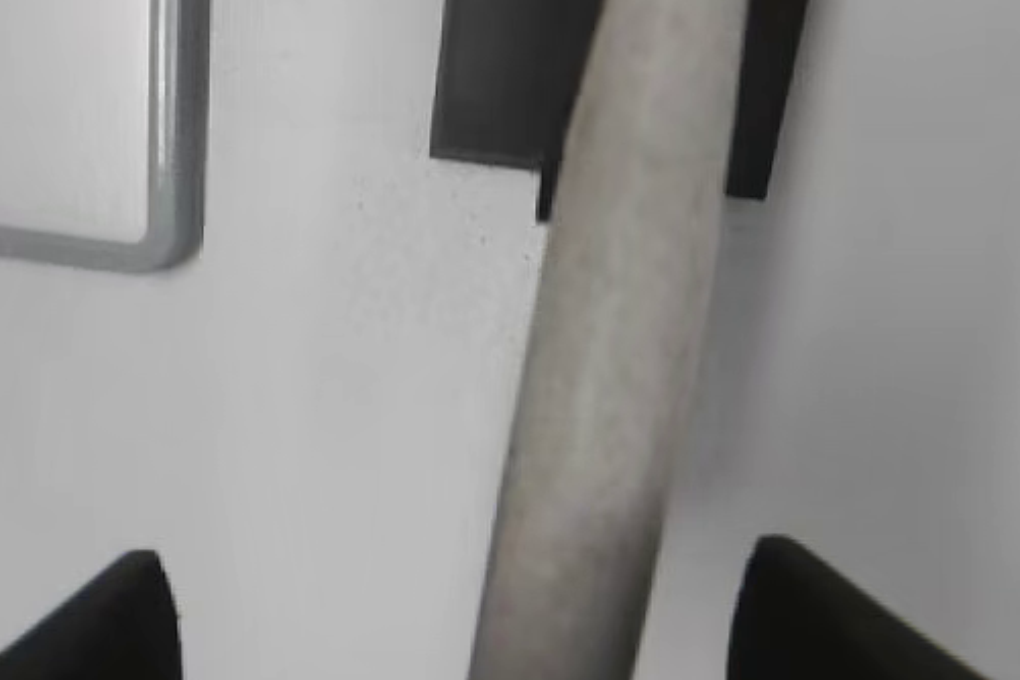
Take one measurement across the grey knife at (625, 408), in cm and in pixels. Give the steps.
Physical size: about 1.6 cm
Opposite edges: (520, 388), (682, 419)
Size in the image = sqrt((682 - 520)^2 + (419 - 388)^2) = 165 px
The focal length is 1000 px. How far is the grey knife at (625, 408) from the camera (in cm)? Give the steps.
Distance from the camera = focal length * physical size / size in the image = 1000 * 1.6 / 165 = 9.7 cm
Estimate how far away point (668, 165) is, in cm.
9.1
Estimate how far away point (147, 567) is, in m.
0.111
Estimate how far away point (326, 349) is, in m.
0.257
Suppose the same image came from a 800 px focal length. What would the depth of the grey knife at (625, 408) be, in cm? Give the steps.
Distance from the camera = focal length * physical size / size in the image = 800 * 1.6 / 165 = 7.8 cm
